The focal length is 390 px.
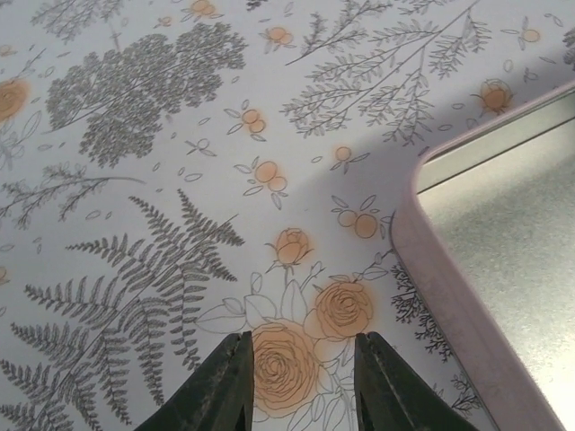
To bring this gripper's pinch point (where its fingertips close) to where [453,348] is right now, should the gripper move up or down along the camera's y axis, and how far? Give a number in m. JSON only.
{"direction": "down", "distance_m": 0.025}

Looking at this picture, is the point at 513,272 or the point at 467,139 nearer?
the point at 467,139

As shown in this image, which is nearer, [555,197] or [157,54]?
[555,197]

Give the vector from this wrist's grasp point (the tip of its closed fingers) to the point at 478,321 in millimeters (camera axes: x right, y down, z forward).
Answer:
(61, 2, 35)

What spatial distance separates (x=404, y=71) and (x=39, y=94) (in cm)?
23.0

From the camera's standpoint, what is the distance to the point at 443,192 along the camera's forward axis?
0.196 m

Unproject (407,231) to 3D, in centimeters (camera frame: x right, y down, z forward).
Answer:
(4.9, 0.6, 15.9)

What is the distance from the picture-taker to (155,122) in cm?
23.3

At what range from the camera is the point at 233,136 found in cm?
22.3

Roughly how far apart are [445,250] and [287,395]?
9.8 centimetres

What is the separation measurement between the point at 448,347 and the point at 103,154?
0.212 metres

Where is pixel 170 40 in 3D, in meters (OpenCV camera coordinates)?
(-0.076, -0.113, 0.252)

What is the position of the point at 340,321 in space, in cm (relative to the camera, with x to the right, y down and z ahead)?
(2.5, 5.0, 18.3)

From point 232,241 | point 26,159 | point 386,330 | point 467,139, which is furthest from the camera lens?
point 26,159

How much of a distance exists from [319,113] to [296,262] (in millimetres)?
87

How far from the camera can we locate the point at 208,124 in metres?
0.228

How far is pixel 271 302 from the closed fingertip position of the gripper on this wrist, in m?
0.096

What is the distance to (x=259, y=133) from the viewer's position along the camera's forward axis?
22.1cm

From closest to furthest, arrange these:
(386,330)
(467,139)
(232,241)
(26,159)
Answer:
(467,139) → (386,330) → (232,241) → (26,159)

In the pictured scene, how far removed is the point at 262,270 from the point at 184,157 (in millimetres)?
81

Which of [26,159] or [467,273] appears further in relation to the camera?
[26,159]

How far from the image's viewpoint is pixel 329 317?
18.4 centimetres

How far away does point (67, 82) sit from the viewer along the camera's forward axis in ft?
0.825

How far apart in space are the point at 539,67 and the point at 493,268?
0.397 feet

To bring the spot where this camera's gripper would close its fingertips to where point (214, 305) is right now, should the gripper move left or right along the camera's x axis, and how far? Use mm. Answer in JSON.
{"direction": "left", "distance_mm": 40}

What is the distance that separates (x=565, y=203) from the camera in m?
0.187

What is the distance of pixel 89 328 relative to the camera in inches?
7.76
